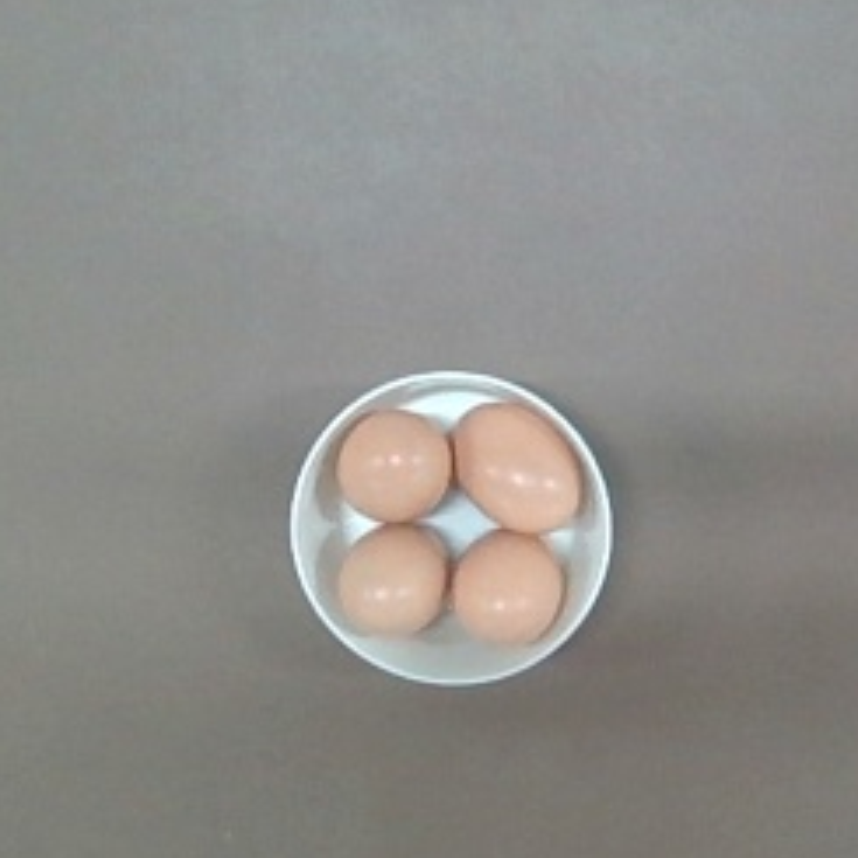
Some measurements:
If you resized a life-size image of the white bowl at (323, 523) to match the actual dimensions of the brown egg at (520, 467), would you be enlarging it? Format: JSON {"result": "no"}
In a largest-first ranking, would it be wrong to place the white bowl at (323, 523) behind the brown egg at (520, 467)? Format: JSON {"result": "yes"}
